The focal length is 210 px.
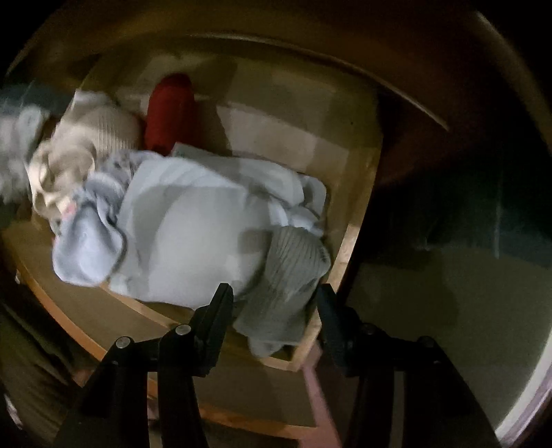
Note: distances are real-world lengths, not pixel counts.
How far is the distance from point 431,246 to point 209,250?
0.162 m

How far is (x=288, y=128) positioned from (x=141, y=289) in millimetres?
204

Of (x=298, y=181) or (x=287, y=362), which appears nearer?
(x=287, y=362)

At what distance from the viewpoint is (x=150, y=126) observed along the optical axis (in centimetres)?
15.0

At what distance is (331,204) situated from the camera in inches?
8.21

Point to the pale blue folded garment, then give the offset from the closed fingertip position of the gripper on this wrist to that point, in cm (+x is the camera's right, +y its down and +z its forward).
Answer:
(193, 234), offset (-5.4, -3.6, 0.2)

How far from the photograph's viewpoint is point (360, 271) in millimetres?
359

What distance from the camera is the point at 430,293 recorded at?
0.176 metres

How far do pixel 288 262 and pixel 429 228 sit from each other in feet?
0.368

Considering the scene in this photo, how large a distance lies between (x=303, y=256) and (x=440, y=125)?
0.377ft

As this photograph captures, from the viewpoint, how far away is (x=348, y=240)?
0.142 meters

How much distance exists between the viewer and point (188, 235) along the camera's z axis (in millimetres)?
130

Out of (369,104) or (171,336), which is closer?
(171,336)

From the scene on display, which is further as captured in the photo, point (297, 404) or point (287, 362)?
point (287, 362)

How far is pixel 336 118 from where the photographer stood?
208 mm

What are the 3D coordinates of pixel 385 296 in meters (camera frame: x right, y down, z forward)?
(0.153, 0.086, 0.256)

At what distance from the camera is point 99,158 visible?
10.6cm

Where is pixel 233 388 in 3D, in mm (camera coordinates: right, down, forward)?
(-26, 95, 104)
